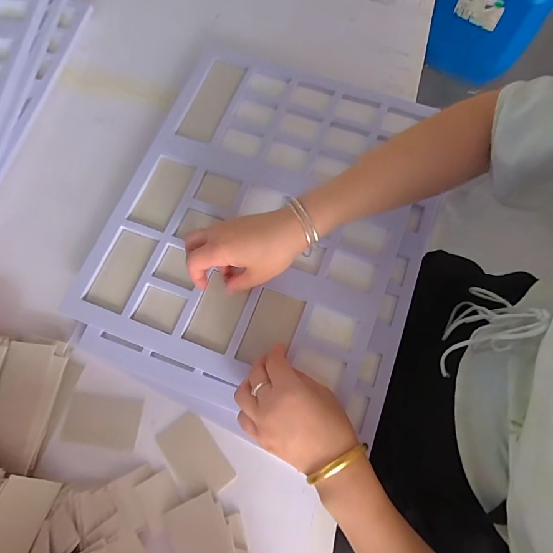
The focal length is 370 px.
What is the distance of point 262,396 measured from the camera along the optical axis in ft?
1.118

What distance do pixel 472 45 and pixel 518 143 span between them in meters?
1.298

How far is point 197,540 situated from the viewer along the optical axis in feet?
1.281

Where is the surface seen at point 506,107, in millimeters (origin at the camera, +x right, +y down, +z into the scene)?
(189, -138, 307)

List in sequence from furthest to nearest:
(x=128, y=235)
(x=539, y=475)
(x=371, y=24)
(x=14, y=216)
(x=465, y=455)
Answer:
(x=371, y=24) → (x=14, y=216) → (x=128, y=235) → (x=465, y=455) → (x=539, y=475)

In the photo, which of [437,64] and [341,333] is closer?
[341,333]

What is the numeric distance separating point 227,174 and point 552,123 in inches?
13.54

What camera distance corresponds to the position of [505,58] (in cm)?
131.5

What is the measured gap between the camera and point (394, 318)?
43.2cm

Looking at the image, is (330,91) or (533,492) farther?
(330,91)

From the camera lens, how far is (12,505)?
1.214 ft

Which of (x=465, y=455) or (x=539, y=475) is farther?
(x=465, y=455)

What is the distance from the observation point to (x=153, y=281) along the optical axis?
44.5cm

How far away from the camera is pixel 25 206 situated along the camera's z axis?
52.8cm

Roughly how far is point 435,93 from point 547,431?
5.065 feet

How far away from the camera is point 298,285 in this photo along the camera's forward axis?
1.434 ft

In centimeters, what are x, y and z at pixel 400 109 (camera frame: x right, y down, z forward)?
(16.9, -22.7, 51.2)

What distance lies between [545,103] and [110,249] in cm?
45.8

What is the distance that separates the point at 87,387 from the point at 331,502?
0.311 metres

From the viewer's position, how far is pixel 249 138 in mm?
506

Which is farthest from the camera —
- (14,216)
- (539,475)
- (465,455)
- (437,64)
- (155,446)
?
(437,64)

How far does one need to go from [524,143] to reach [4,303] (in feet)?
1.902

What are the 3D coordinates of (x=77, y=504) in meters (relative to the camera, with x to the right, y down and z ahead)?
(-0.210, 0.240, 0.392)
